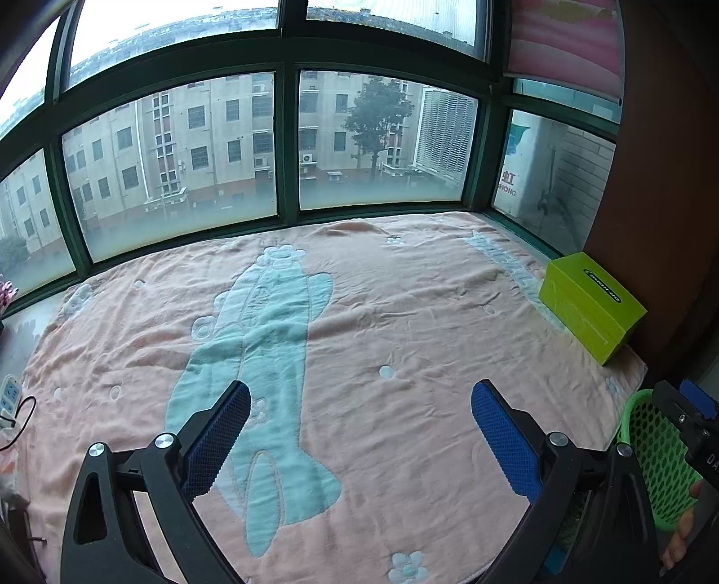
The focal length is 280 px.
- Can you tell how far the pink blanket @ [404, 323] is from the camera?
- about 41.0 centimetres
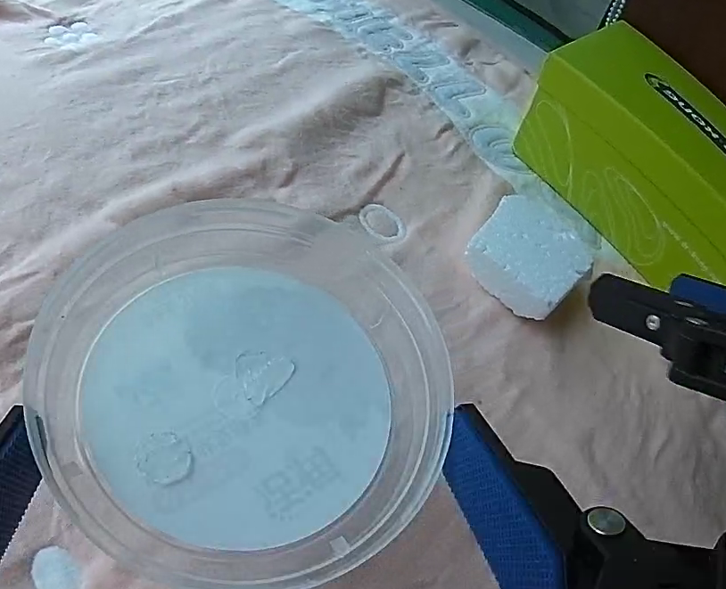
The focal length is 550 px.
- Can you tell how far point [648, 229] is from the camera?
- about 32.7 centimetres
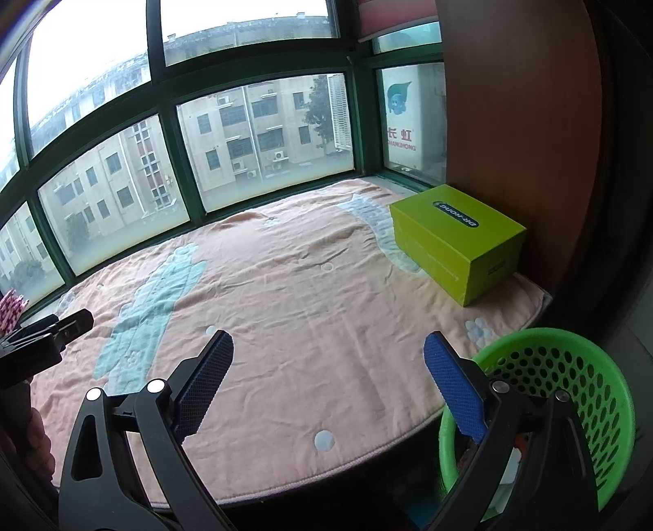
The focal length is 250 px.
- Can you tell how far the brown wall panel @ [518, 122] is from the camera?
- about 25.3 centimetres
